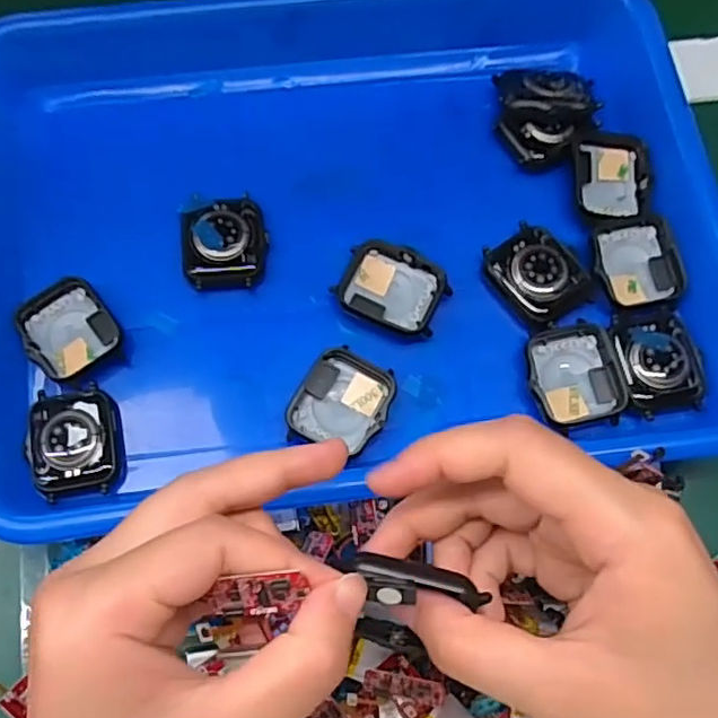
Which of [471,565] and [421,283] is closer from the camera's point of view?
[471,565]

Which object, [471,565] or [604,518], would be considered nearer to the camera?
[604,518]

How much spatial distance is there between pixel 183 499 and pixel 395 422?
121 millimetres

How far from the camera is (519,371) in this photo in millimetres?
294

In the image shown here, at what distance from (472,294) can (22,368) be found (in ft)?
0.650

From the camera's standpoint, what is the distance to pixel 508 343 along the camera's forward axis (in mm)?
299

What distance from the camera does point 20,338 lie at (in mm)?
275

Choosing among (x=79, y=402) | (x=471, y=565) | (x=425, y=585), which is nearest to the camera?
(x=425, y=585)

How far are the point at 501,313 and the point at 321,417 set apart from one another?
0.307ft

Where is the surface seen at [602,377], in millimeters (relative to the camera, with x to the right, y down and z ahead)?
(104, 11, 295)

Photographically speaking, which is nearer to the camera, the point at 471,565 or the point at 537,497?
the point at 537,497

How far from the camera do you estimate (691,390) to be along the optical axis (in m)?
0.292

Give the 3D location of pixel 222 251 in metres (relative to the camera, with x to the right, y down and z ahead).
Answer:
(-0.061, -0.045, 0.297)

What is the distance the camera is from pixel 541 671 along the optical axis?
16.8 cm

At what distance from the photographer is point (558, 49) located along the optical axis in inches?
14.78

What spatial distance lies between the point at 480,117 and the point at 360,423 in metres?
0.167

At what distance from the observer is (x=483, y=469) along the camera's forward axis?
17.5 centimetres

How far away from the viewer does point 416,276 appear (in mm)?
306

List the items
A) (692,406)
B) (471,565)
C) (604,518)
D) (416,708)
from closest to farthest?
(604,518) < (471,565) < (416,708) < (692,406)

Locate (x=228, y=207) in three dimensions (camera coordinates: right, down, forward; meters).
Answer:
(-0.059, -0.065, 0.304)

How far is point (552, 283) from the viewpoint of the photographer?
0.303 m

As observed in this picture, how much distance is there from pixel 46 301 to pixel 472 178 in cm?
20.3

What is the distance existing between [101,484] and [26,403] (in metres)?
0.049
